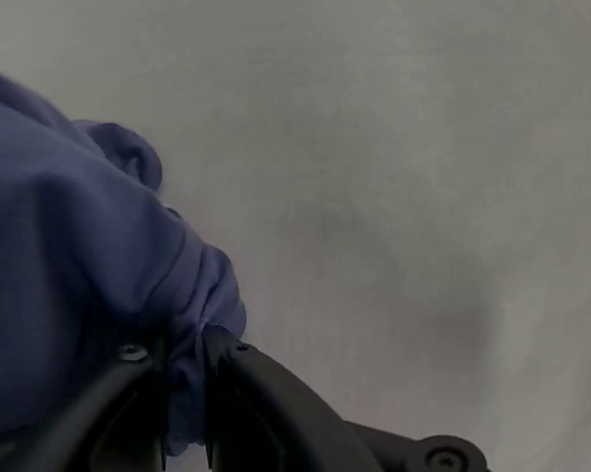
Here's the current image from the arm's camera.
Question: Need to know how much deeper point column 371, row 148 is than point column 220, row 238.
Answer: About 2.7 cm

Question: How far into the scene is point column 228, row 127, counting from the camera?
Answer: About 17.0 cm

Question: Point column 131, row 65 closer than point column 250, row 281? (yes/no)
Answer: No

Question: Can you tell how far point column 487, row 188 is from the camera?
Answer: About 16.4 cm

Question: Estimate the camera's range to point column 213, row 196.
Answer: About 15.1 cm

